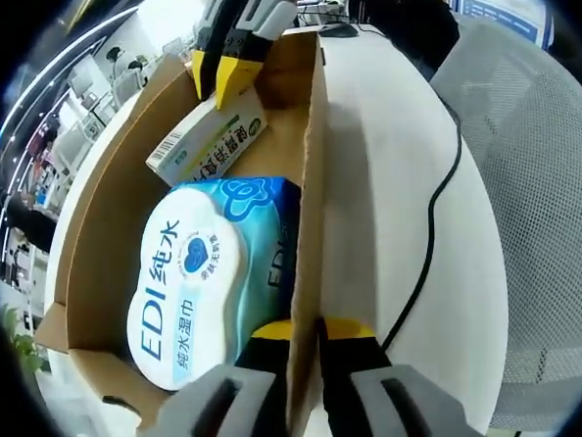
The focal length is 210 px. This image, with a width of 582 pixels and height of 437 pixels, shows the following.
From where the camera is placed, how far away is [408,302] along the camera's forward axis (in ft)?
0.35

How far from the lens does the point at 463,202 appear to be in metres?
0.12

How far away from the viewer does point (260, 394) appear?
4.4cm

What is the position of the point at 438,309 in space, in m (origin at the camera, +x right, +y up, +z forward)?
(0.094, -0.058, 0.099)

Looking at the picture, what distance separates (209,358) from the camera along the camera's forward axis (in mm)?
65

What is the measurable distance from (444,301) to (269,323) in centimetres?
11.0

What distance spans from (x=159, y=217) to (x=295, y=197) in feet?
0.26

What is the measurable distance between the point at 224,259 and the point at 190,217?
0.03 metres

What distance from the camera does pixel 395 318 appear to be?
4.12 inches

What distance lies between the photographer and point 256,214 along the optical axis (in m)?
0.10

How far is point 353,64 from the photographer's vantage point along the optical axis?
0.25m

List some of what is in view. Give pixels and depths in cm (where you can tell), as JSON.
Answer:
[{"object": "small carton", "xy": [209, 141], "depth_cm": 14.9}, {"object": "open shoe box", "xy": [97, 214]}]

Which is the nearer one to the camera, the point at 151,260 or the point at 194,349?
the point at 194,349

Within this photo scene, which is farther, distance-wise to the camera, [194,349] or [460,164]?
[460,164]

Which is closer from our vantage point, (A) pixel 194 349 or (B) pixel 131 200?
(A) pixel 194 349

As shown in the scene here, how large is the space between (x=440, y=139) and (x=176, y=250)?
0.23 meters

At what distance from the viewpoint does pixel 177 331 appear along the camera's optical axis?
0.235 feet

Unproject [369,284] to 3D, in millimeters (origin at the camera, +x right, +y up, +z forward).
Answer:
(49, -41, 119)
